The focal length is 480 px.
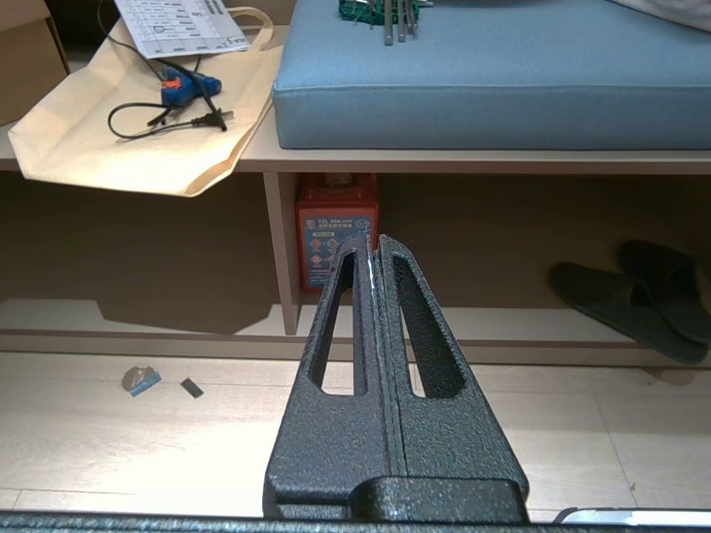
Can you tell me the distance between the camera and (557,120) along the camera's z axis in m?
0.591

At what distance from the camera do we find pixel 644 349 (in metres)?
0.845

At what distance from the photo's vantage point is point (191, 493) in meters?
0.709

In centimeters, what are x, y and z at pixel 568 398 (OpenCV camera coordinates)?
(36.6, 22.9, 85.0)

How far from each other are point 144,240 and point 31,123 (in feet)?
1.369

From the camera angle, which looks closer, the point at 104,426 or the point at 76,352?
the point at 104,426

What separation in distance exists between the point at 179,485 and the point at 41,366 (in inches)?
14.90

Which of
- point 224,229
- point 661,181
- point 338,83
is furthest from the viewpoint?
point 661,181

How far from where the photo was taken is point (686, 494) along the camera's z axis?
0.739 metres

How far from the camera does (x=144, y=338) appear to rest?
841 millimetres

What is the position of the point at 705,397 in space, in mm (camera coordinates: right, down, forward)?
(601, 227, 857)

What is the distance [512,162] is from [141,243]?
75.4 centimetres

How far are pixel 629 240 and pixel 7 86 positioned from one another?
1132mm

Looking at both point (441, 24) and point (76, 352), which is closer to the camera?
point (441, 24)

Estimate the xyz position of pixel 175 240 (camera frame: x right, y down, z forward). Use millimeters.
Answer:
(-380, -54, 996)

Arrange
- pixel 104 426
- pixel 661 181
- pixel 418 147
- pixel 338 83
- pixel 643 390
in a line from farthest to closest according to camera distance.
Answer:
pixel 661 181
pixel 643 390
pixel 104 426
pixel 418 147
pixel 338 83

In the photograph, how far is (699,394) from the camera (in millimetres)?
862

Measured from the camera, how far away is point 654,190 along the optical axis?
112.5 cm

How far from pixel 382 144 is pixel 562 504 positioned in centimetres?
58.1

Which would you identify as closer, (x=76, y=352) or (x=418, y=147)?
(x=418, y=147)

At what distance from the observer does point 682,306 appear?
86.2 centimetres

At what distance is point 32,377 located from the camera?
2.769 feet

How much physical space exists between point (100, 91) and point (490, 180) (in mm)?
843
